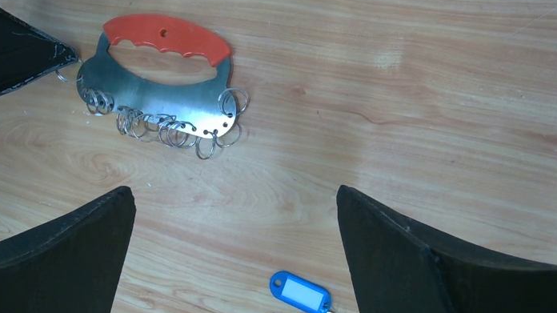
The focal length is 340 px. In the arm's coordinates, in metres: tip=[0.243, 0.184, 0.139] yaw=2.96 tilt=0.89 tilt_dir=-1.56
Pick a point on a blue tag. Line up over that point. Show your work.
Blue tag: at (303, 294)
Going straight down, the gripper lands at: (267, 173)
Gap right in the picture ~ 0.028 m
Gap up in the picture ~ -0.093 m
Picture right, in the arm's axes = (cos(yaw), sin(yaw)) = (cos(2.96), sin(2.96)) = (-0.984, 0.181)
Picture up, in the arm's axes = (-sin(yaw), cos(yaw)) = (-0.181, -0.984)
Move = gap right * picture right + gap up * picture up = 0.028 * (-0.984, 0.181) + (-0.093) * (-0.181, -0.984) = (-0.011, 0.097) m
Goal = tip + move = (0.243, 0.184) + (-0.011, 0.097) = (0.232, 0.281) m
Distance to move = sqrt((-0.011)**2 + 0.097**2) = 0.098 m
Lined up before moving (within 0.02 m)? 0.098 >= 0.02, so no
